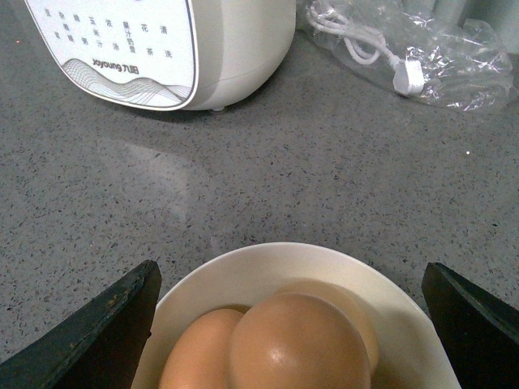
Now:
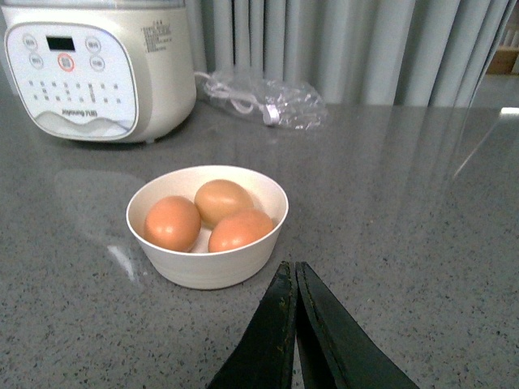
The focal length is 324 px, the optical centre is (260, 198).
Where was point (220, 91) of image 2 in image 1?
[331, 21]
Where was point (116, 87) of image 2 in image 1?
[164, 30]
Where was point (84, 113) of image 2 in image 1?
[122, 68]
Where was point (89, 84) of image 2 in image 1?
[125, 23]
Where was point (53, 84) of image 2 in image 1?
[76, 18]
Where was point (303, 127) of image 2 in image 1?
[461, 106]
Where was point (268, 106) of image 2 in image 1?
[407, 62]
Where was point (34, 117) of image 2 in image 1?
[61, 64]
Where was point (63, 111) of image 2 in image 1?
[94, 61]
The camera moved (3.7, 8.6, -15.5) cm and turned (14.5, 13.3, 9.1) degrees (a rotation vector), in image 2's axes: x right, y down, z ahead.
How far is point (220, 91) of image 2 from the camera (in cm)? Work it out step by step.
Match in image 1: (331, 21)
Lens distortion: small
Corrected for the turn = (331, 21) rotated by (-14.5, -13.3, -9.1) degrees = (232, 116)
Shift in y = 116 − 91 = 25 px
Pixels from centre = 116 − 198 = -82 px
Depth = (focal length × move down − pixels from centre × move ahead) / shift = (324 × 8.6 − (-82) × (-15.5)) / 25 = (2786.4 − 1271) / 25 = 1515.4 / 25 = 60.6 cm
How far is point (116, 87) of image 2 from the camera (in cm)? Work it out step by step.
Match in image 1: (164, 30)
Lens distortion: small
Corrected for the turn = (164, 30) rotated by (-14.5, -13.3, -9.1) degrees = (67, 135)
Shift in x = 67 − 116 = -49 px
Pixels from centre = 67 − 260 = -193 px
Depth = (focal length × move right − pixels from centre × move ahead) / shift = (324 × 3.7 − (-193) × (-15.5)) / (-49) = (1198.8 − 2991.5) / (-49) = -1792.7 / (-49) = 36.6 cm
